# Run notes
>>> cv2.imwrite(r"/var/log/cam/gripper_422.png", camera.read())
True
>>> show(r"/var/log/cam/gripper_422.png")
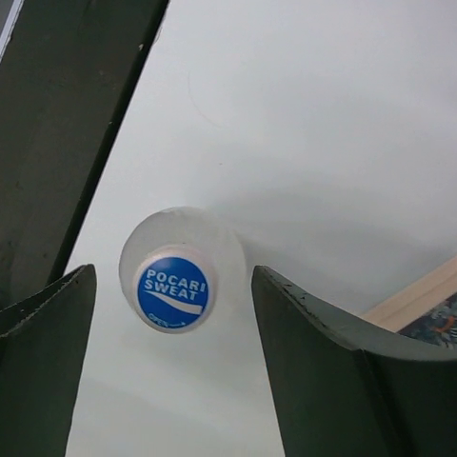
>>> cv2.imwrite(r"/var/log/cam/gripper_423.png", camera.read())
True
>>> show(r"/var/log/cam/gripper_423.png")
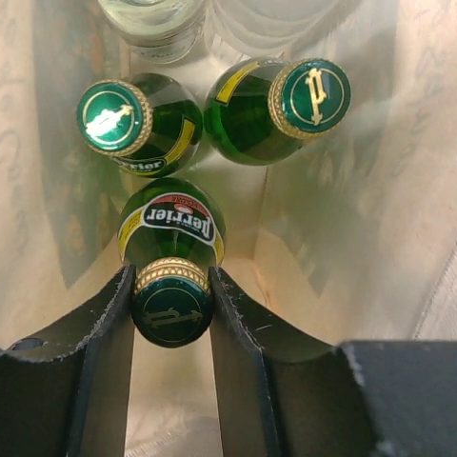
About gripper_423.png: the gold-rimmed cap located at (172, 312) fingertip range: 1.2in.
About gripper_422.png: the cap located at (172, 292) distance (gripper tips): 1.0in.
